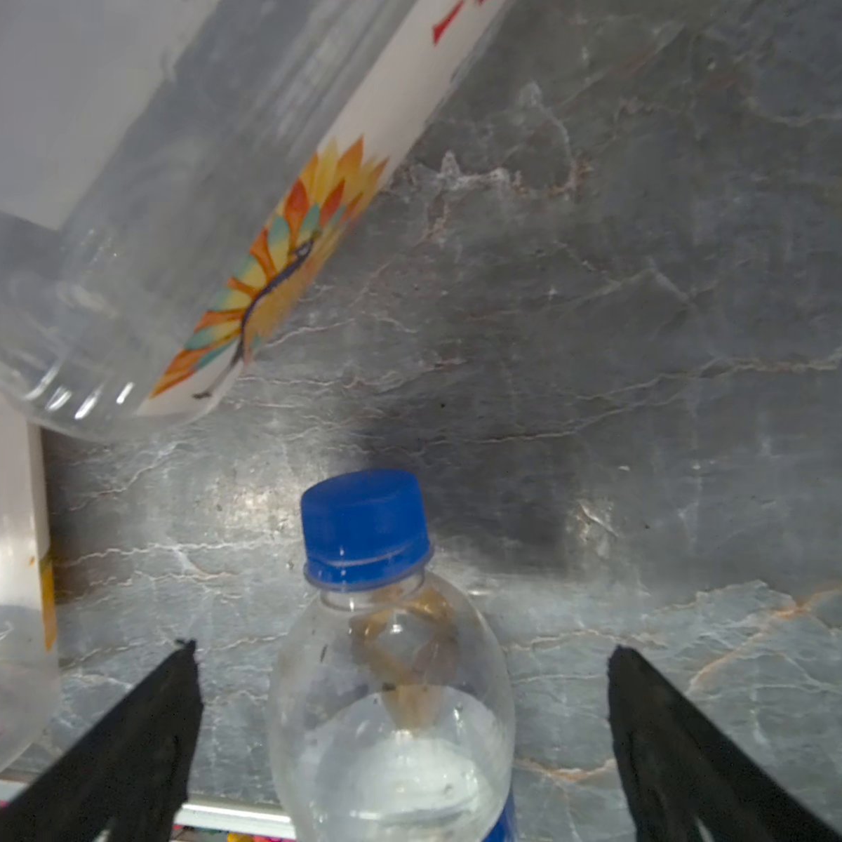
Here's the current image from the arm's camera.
In the image from the wrist camera, what shift lines the gripper up on the blue-capped bottle near x=389, y=728 in m? A rough figure will do. Positive means right and up. [0.00, -0.02]
What depth would a depth sensor at the camera report for the blue-capped bottle near x=389, y=728 in m? A rough figure will do. 0.10
